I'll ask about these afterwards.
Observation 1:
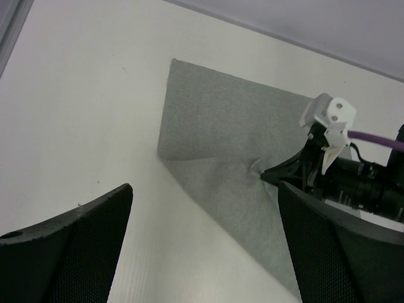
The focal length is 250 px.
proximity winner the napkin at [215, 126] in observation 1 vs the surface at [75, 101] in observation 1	The surface at [75, 101] in observation 1.
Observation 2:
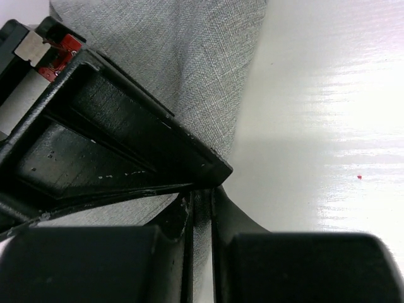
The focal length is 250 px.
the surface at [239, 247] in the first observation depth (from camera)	46.8 cm.
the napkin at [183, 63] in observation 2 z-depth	14.5 cm.
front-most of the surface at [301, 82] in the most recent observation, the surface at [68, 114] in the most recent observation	The surface at [68, 114] in the most recent observation.
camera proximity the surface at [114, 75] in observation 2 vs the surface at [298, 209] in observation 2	The surface at [114, 75] in observation 2.
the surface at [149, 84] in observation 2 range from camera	16.1 cm.
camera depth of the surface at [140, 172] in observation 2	11.7 cm.
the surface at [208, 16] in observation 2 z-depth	13.9 cm.
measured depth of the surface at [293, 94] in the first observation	63.8 cm.
